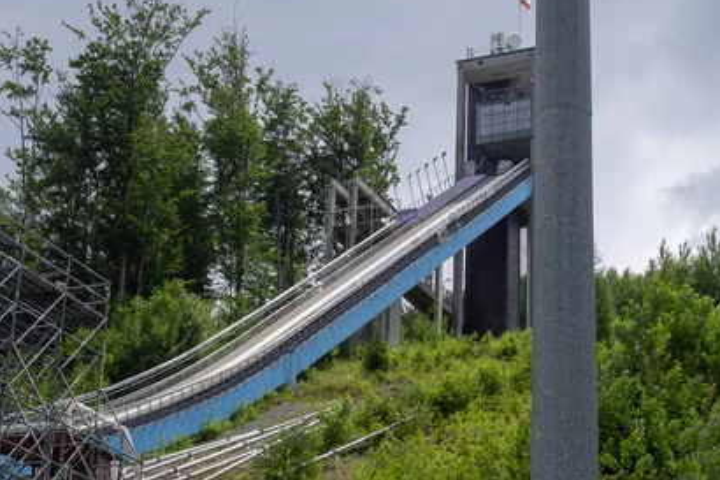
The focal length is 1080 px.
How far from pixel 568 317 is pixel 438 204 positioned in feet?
120

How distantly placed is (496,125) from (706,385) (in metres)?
31.8

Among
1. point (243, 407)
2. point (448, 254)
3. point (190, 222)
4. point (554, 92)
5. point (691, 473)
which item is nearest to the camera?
point (554, 92)

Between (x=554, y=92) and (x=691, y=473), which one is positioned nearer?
(x=554, y=92)

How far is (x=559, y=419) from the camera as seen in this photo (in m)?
4.89

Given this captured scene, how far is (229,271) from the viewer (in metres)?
44.7

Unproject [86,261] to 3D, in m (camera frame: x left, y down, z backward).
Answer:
(9.92, 0.75, -39.76)

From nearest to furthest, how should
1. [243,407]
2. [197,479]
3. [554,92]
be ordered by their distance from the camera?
[554,92] < [197,479] < [243,407]

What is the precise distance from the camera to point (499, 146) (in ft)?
151

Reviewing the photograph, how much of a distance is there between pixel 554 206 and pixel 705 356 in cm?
1099

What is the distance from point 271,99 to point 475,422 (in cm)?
3533

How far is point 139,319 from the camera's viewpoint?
1238 inches

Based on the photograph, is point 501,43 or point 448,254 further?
point 501,43

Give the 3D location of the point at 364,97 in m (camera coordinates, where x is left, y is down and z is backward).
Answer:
(-0.22, -7.15, -53.98)

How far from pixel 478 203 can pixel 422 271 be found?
203 inches

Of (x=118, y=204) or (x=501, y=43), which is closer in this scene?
(x=118, y=204)

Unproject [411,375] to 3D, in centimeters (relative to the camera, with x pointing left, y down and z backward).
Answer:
(-127, 331, -2647)

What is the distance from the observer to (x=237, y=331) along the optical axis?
108 ft

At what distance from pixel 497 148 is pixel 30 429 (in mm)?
30686

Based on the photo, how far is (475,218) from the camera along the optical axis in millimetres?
38191

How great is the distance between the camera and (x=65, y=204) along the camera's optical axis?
40635mm

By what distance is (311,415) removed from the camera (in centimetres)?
2370

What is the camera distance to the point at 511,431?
16.6 metres
